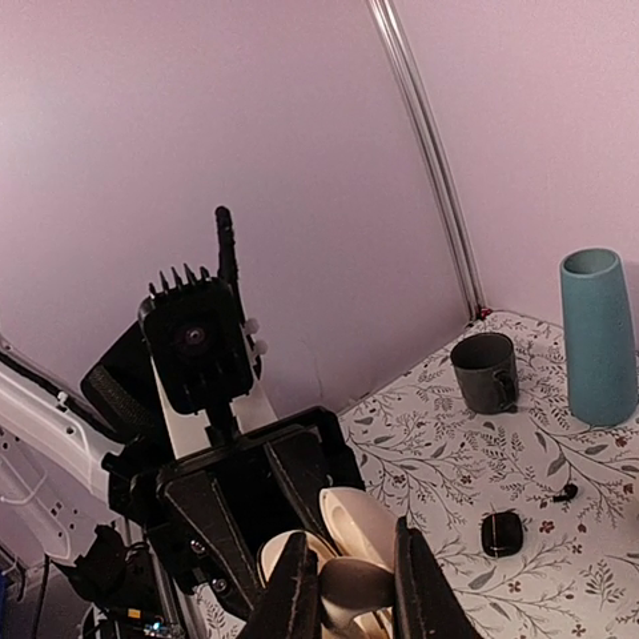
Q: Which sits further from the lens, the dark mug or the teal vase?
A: the dark mug
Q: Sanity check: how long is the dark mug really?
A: 113 mm
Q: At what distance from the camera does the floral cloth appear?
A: 351 mm
